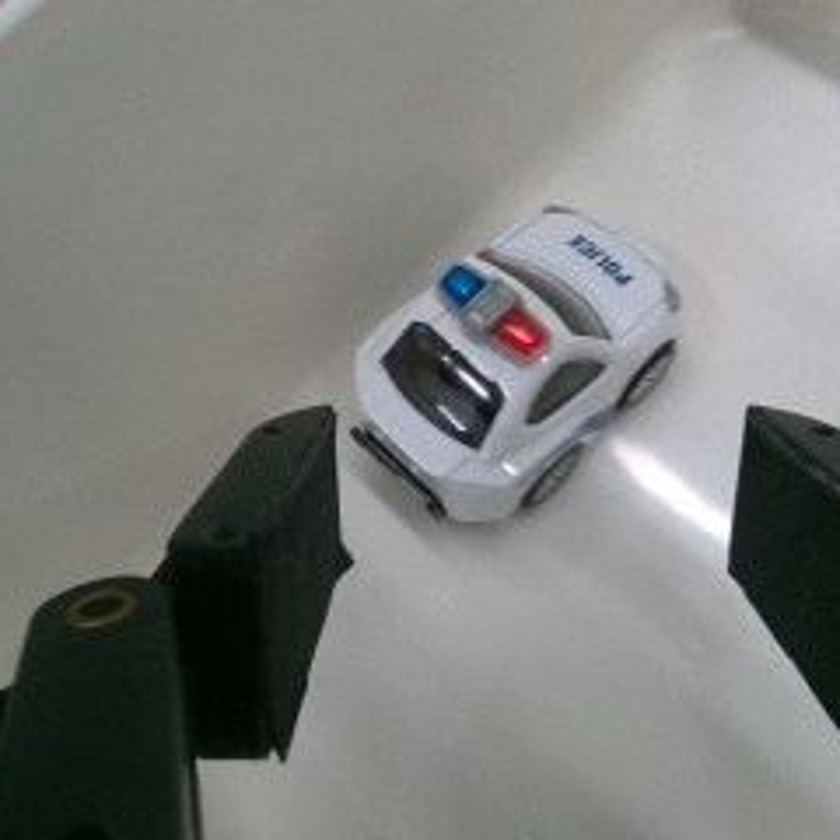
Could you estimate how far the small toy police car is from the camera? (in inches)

Roughly 4.9 in.

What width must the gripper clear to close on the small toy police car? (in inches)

Roughly 1.6 in.

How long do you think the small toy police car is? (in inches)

Roughly 2.5 in.

